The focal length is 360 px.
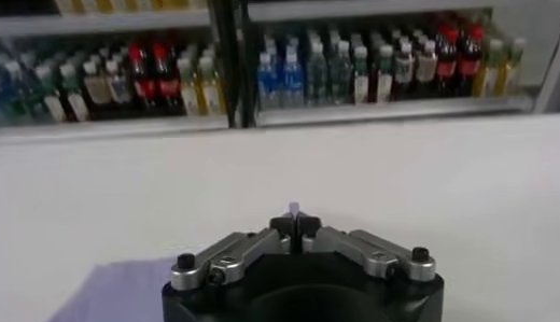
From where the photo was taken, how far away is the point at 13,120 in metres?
1.173

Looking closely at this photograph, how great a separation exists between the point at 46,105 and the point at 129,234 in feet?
3.780

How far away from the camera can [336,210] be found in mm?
237

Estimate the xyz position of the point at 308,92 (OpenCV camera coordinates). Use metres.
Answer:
(0.094, -0.223, 1.158)

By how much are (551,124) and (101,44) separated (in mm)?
1354

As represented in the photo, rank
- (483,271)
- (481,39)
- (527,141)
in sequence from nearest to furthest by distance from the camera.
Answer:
(483,271)
(527,141)
(481,39)

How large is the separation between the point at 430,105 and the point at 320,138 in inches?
37.37

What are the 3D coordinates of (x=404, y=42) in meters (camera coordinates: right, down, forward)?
(0.400, -0.380, 1.123)

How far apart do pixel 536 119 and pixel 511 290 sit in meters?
0.204

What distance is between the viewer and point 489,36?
1.121m

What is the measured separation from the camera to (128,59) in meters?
1.159

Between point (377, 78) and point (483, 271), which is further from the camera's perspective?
point (377, 78)

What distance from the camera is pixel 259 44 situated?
1192 millimetres

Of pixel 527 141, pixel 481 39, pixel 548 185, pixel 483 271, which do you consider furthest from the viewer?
pixel 481 39

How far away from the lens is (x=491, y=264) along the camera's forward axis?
7.61 inches

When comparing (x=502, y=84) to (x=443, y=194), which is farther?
(x=502, y=84)

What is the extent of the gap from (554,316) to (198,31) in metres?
1.254

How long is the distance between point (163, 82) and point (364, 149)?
976 mm

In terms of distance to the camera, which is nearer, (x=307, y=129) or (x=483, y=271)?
(x=483, y=271)

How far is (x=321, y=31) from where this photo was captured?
48.62 inches

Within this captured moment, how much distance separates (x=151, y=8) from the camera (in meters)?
1.027

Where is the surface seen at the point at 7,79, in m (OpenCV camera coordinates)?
(-0.822, -0.246, 1.124)

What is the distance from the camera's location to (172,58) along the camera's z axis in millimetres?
1126
